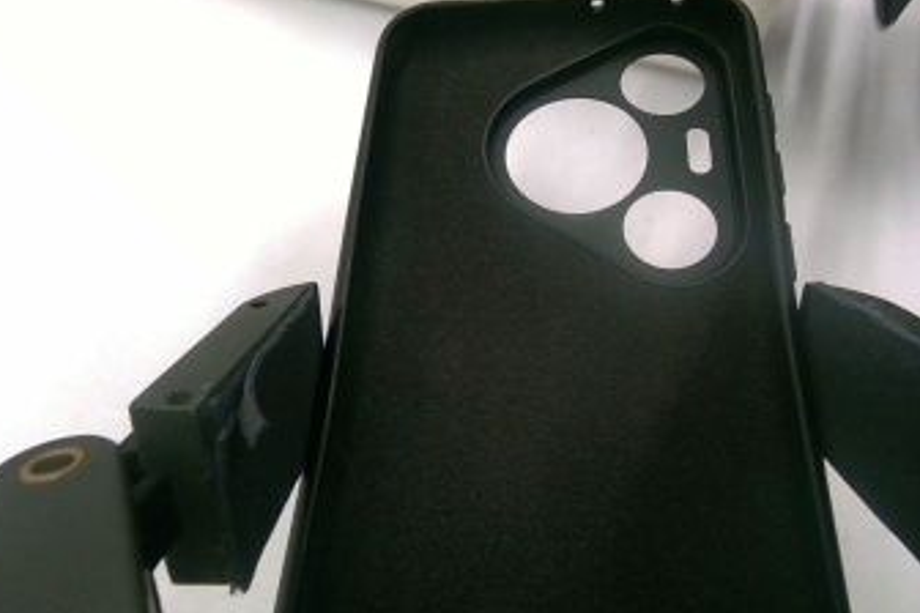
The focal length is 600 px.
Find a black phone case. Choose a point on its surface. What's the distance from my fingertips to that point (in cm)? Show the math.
Where the fingertips would meet: pixel (548, 320), depth ≈ 11.2 cm
Black phone case: pixel (570, 485), depth ≈ 8.5 cm
Forward = object depth - fingertip depth = 8.5 - 11.2 = -2.7 cm
Right of the fingertips ≈ 0.1 cm
Down from the fingertips ≈ 2.3 cm
Total distance = √(forward² + right² + down²) = √((-2.7)² + 0.1² + 2.3²) = 3.5 cm
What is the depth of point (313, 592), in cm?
8.3
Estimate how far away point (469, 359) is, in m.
0.094
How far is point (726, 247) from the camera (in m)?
0.094
